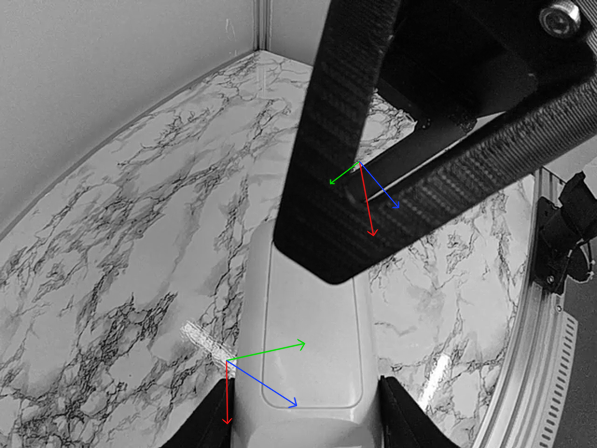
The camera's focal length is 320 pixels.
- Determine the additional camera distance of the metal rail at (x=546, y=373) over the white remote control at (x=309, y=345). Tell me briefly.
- Roughly 8.7 inches.
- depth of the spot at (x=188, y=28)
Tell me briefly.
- 20.8 inches or so.
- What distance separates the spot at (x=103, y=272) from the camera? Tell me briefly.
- 13.6 inches, roughly.
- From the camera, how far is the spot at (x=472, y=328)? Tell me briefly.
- Its depth is about 13.5 inches.
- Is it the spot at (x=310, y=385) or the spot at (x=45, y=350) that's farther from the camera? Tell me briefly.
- The farther one is the spot at (x=45, y=350).
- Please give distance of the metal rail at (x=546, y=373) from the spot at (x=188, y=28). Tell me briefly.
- The distance is about 33.7 inches.
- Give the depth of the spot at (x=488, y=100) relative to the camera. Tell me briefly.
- It's roughly 3.6 inches from the lens.
